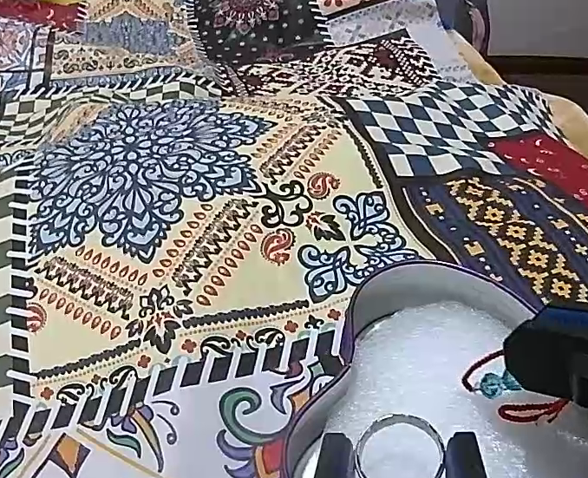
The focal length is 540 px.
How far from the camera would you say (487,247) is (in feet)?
0.729

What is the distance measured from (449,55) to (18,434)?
21.96 inches

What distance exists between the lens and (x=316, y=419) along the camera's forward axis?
14.4 centimetres

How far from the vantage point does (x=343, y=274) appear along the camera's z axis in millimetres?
217

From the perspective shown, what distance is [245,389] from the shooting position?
7.05 inches

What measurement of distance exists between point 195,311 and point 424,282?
0.083m

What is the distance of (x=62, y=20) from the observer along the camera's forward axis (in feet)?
1.841

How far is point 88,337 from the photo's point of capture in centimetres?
19.0

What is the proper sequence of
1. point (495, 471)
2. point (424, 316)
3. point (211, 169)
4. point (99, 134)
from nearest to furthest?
point (495, 471) → point (424, 316) → point (211, 169) → point (99, 134)

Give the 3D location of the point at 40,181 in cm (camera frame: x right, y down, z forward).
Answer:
(-12.7, -3.1, 24.3)

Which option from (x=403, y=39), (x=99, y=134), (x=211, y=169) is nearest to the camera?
(x=211, y=169)

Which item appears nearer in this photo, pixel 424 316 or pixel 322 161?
pixel 424 316

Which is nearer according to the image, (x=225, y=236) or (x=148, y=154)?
(x=225, y=236)

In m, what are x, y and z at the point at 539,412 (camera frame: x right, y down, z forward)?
(0.073, 0.051, 0.141)

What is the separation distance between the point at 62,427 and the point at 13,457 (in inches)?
0.84

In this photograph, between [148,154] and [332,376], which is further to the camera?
[148,154]

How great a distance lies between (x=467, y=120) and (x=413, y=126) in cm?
6.0

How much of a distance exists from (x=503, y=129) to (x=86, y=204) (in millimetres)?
266

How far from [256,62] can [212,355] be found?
45.1 cm

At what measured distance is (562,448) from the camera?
130 mm

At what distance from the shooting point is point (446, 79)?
0.546m

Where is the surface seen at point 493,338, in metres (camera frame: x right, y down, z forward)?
(0.066, 0.033, 0.167)

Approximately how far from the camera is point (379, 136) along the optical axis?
11.14 inches
